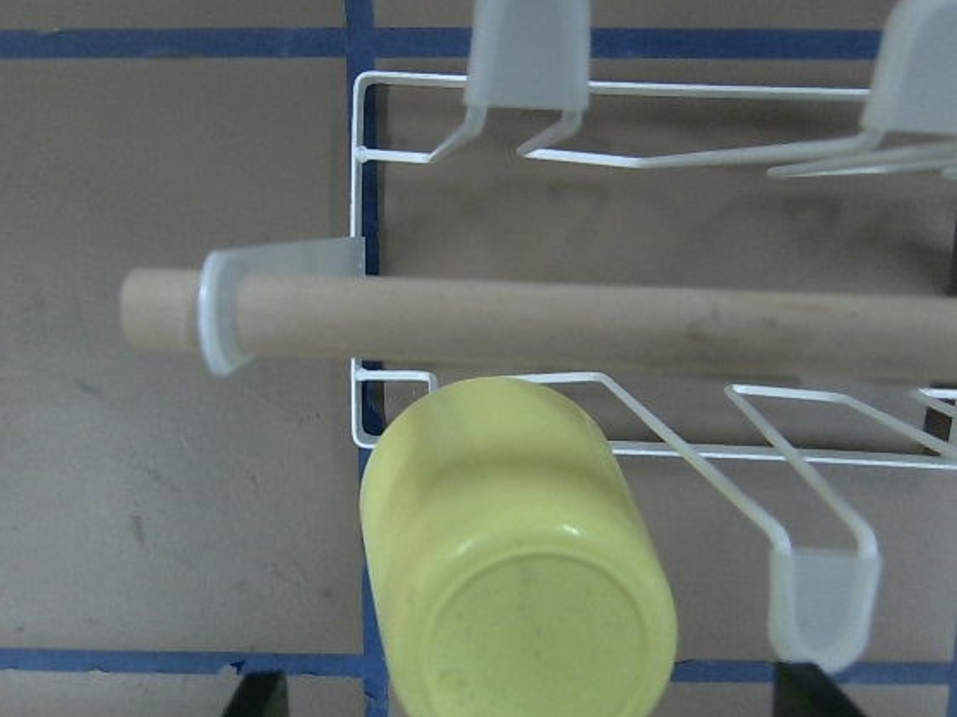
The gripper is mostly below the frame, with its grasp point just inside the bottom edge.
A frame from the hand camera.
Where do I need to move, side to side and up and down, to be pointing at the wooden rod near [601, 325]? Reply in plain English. I'd say 0.9 cm right and 7.2 cm up.
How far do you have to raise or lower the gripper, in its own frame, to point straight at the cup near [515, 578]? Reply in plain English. Looks like 2.6 cm up.
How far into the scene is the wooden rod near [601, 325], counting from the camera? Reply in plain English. The wooden rod near [601, 325] sits about 12.2 cm away.
